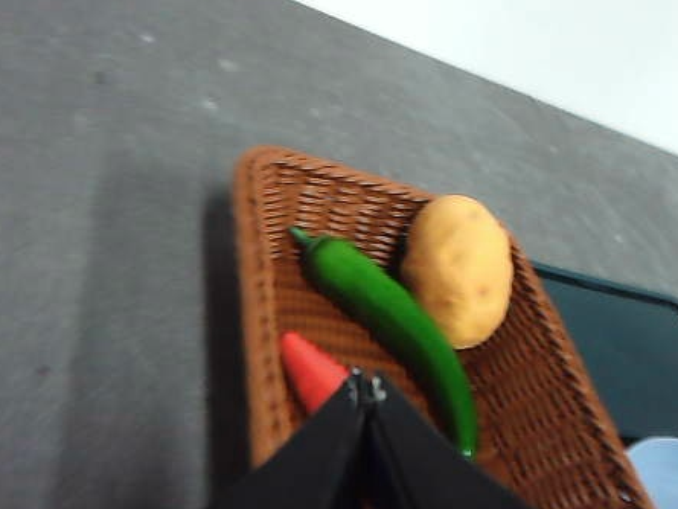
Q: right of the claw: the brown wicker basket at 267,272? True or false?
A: false
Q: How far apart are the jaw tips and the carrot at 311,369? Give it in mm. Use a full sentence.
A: From the end effector fingertips to the carrot at 311,369 it is 201 mm.
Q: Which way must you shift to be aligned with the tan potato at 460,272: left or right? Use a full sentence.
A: To line up with the tan potato at 460,272, the gripper must shift right.
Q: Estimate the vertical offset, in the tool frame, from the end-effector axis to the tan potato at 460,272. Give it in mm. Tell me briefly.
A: You'd move 73 mm down.
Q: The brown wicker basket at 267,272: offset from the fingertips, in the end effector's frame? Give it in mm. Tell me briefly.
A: Shift 45 mm left, 46 mm down and 178 mm forward.
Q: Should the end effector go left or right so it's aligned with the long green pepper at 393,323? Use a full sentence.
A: For alignment with the long green pepper at 393,323, the direction of travel is right.
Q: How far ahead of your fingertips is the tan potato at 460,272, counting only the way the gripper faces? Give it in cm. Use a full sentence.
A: The fingertips would draw level with the tan potato at 460,272 after a forward move of 24.5 cm.
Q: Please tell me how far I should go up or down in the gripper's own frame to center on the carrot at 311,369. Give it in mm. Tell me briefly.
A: It's 95 mm down in the gripper's frame.
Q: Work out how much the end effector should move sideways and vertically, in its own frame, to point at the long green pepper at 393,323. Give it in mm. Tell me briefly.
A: It's 15 mm right and 97 mm down.
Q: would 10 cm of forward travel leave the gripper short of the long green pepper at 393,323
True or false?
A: true
